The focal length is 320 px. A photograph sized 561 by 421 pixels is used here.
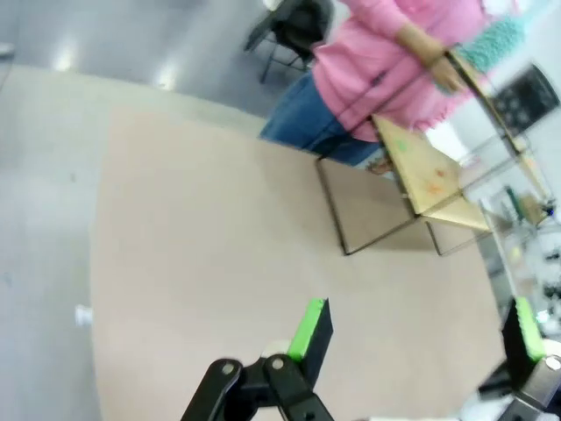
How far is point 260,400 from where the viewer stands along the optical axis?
0.309 ft

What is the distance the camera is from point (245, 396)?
9.3cm

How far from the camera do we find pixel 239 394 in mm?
92
